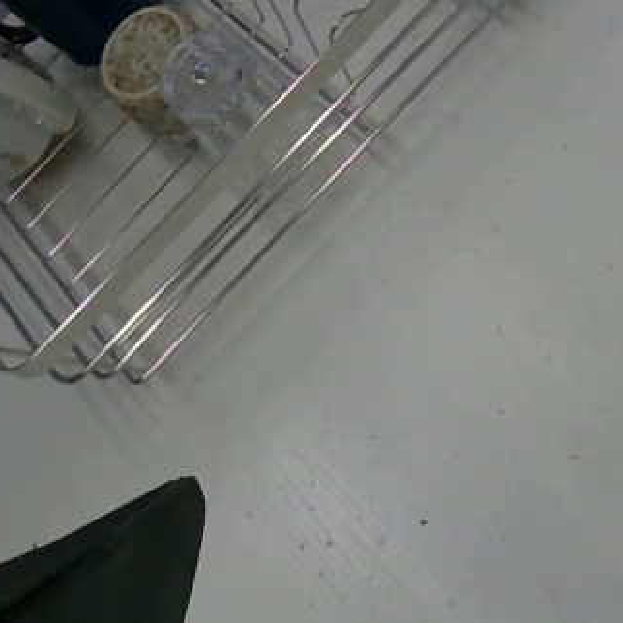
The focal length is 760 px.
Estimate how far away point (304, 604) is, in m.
0.391
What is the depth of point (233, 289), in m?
0.450
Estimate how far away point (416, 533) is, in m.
0.383
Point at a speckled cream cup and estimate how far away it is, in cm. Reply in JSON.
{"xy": [144, 41], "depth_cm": 42.9}
